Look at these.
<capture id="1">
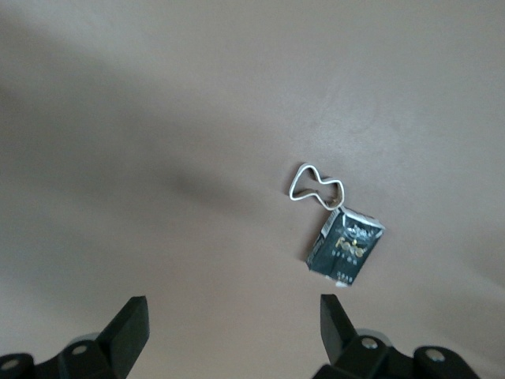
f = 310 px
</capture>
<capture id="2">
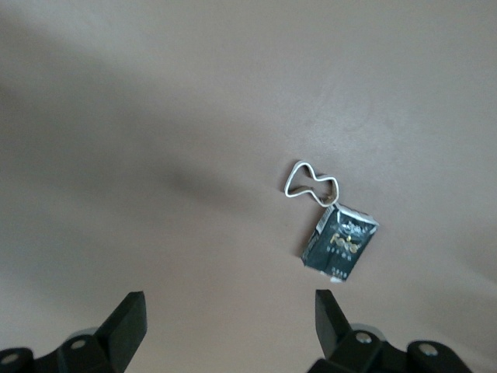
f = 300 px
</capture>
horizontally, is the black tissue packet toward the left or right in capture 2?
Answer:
Right.
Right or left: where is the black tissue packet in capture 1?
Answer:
Right.
